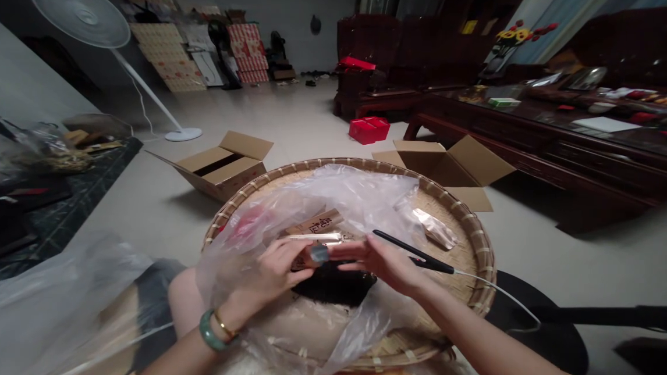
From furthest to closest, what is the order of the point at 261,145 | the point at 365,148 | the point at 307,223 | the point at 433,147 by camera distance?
the point at 365,148 → the point at 433,147 → the point at 261,145 → the point at 307,223

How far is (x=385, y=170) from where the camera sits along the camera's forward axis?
68.5cm

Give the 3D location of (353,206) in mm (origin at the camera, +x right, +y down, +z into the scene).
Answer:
(50, 64, 475)

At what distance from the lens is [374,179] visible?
0.645m

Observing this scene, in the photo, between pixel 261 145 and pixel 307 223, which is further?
pixel 261 145

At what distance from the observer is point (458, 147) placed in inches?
40.07

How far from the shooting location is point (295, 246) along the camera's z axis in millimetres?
314

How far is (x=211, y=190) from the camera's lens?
899 mm

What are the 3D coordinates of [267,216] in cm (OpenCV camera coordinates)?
(-13.5, 7.7, 36.1)

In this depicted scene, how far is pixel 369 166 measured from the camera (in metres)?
0.705

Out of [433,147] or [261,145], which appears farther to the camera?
[433,147]

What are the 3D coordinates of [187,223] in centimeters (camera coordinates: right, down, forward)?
(-88.7, 29.1, 105.6)

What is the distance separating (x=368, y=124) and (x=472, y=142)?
0.940 m

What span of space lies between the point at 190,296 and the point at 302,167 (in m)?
0.552

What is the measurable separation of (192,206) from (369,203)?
1215 mm

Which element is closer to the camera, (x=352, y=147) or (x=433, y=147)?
(x=433, y=147)

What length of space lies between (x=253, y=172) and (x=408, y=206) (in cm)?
79.0

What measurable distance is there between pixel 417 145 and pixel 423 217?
2.592ft

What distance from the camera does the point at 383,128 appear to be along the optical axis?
1.699 meters

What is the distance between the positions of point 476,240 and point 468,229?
42 millimetres

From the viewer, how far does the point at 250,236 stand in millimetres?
343

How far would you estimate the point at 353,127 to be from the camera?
1736 millimetres

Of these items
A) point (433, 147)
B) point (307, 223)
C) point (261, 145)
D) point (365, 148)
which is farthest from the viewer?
point (365, 148)
